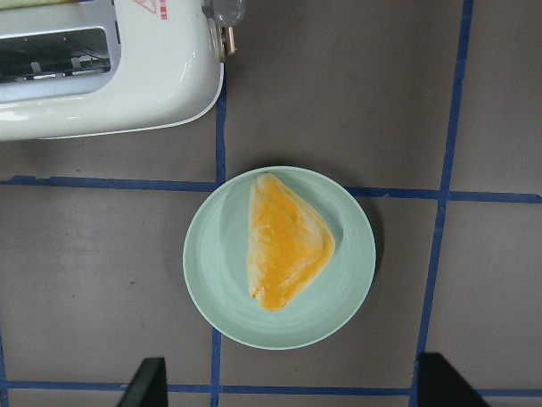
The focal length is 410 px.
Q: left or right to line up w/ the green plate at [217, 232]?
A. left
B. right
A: A
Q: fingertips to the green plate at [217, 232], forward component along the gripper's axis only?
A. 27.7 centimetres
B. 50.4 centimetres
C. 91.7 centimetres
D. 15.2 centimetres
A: A
